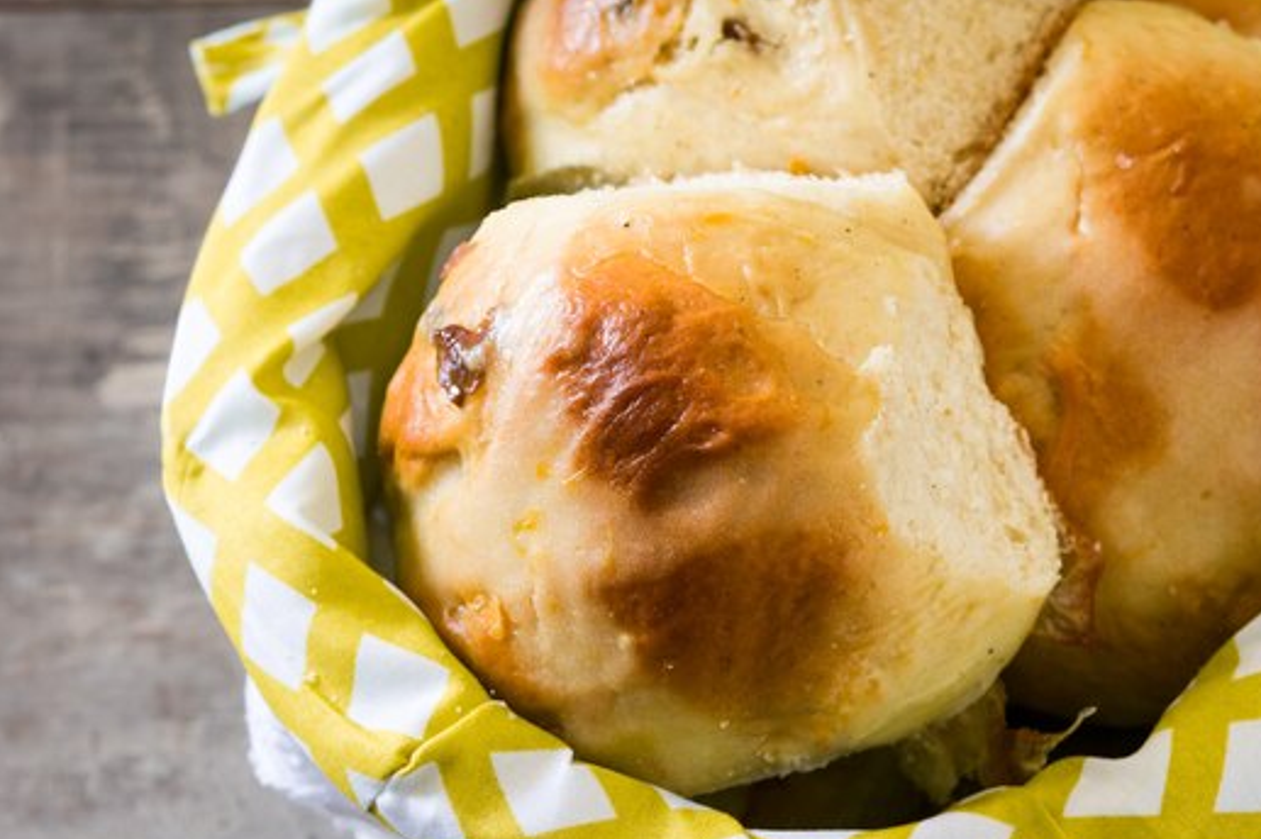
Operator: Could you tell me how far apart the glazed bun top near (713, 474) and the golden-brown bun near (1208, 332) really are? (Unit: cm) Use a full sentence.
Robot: distance from the glazed bun top near (713, 474) to the golden-brown bun near (1208, 332) is roughly 6.7 cm
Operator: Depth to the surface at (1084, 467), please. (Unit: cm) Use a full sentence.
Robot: The z-distance from the camera to the surface at (1084, 467) is 33.8 cm.
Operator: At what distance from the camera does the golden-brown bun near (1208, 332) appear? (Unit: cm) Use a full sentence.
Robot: Measured from the camera, the golden-brown bun near (1208, 332) is 33.9 cm away.
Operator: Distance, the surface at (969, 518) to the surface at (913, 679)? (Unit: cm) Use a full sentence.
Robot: The surface at (913, 679) lies at a distance from the surface at (969, 518) of about 2.0 cm.
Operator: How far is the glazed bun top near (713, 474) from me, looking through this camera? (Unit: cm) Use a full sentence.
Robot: From where the picture was taken, the glazed bun top near (713, 474) is about 31.5 cm away.
